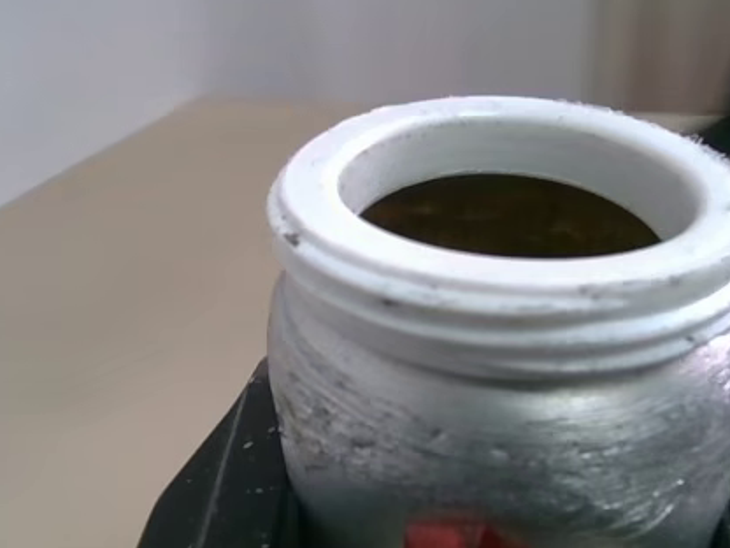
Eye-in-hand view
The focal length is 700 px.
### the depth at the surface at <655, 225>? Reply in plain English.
That's 6.5 centimeters.

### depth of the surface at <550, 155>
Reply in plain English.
Approximately 6.9 centimeters.

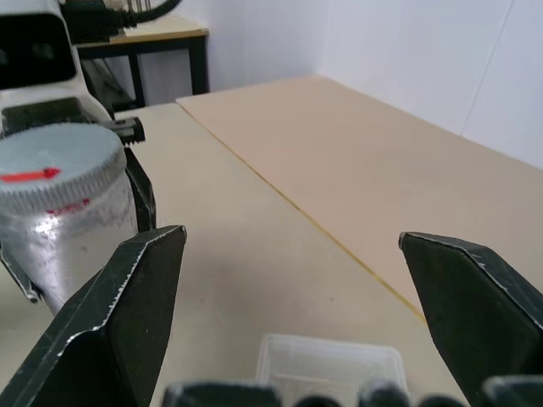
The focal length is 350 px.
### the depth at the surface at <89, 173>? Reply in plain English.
That's 11.0 centimeters.

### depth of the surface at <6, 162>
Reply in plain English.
Approximately 11.3 centimeters.

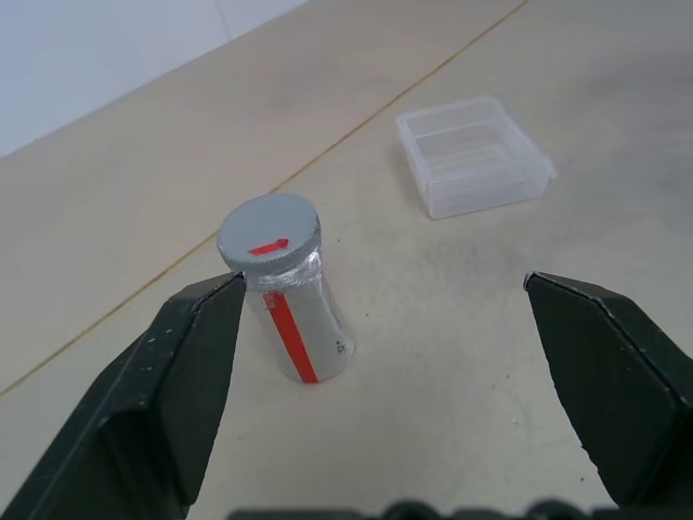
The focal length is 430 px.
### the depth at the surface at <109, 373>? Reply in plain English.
That's 6.4 centimeters.

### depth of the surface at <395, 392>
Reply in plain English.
Approximately 23.8 centimeters.

